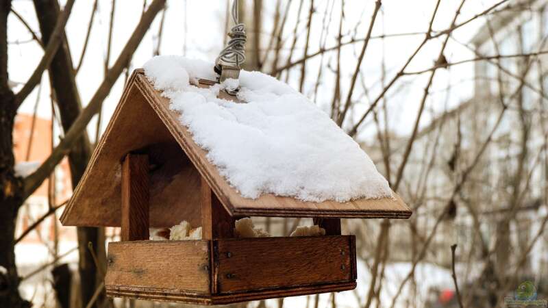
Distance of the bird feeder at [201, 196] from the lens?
Around 0.991 m.
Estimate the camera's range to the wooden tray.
Depth: 0.863 m.
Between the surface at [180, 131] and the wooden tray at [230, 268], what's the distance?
About 0.156 m, straight-line.
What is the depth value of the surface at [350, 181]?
Somewhere near 0.899 m.
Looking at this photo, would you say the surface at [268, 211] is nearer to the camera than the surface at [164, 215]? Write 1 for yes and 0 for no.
1
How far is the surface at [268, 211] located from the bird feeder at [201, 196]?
Estimated: 0.221 m.
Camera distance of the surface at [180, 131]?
About 0.862 m from the camera.
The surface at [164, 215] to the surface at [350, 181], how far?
roughly 0.393 m
